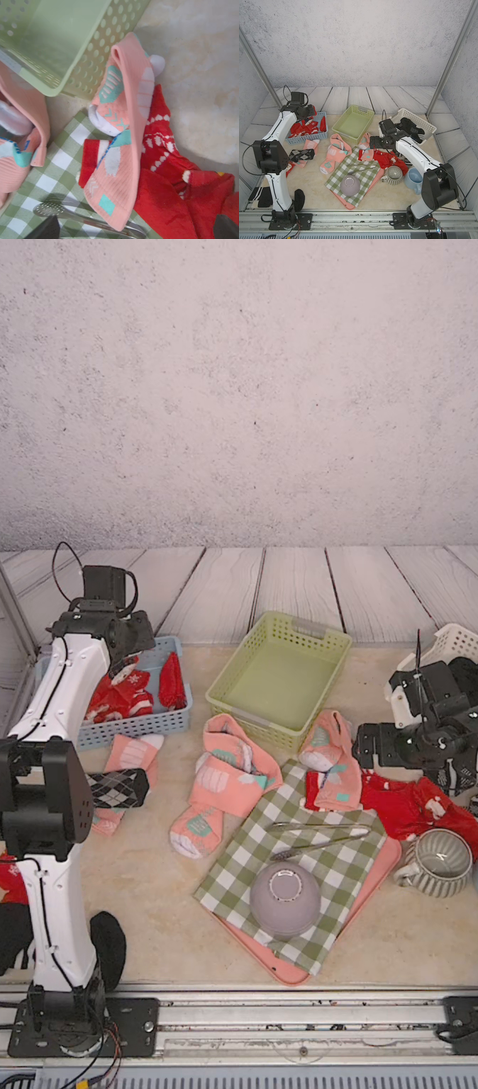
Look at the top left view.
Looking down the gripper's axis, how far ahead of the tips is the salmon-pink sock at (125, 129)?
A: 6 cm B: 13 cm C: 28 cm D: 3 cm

B

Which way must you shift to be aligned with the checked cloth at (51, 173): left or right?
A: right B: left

B

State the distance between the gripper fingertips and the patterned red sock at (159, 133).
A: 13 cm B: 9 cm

A

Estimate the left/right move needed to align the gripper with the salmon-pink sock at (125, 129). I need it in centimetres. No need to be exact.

left by 2 cm

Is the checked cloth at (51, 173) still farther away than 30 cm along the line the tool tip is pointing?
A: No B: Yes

A

